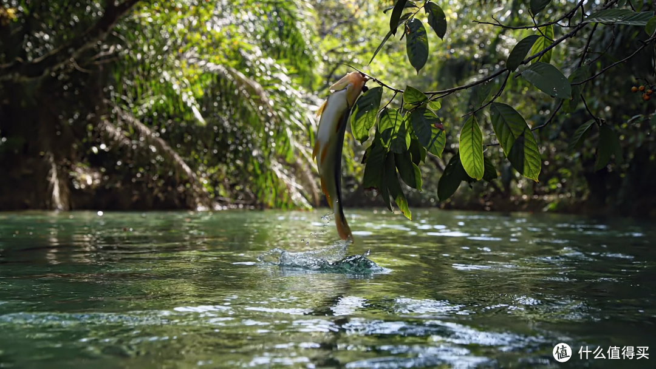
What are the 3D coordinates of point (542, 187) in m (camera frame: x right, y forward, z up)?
(5.46, 17.97, -0.09)

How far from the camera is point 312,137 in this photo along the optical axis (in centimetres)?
1291

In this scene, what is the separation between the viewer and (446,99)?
20.0m

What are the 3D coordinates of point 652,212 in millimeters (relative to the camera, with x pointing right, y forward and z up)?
(6444, 14000, -562)

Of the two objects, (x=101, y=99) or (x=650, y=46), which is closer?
(x=650, y=46)

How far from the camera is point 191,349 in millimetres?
2219

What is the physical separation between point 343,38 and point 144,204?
12531 millimetres

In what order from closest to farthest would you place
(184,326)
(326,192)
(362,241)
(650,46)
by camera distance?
(184,326) < (326,192) < (650,46) < (362,241)

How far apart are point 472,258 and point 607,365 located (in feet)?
10.2

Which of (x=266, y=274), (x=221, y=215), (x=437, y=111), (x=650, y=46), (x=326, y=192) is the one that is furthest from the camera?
(x=437, y=111)

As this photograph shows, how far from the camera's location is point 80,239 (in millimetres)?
6543

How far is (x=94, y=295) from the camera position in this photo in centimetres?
320

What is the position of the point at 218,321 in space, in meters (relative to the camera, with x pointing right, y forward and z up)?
(-0.41, 2.63, -0.51)

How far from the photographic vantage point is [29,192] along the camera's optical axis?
1248 cm

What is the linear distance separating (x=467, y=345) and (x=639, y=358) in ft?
1.74

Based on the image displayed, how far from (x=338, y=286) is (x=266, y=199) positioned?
921cm

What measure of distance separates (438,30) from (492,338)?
4.29 ft

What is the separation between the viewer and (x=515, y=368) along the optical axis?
2.03 m

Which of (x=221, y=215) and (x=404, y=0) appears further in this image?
(x=221, y=215)

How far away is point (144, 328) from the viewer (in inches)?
97.8

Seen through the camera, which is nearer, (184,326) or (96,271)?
(184,326)

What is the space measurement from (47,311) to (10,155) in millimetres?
11078

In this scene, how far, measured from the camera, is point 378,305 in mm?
3004
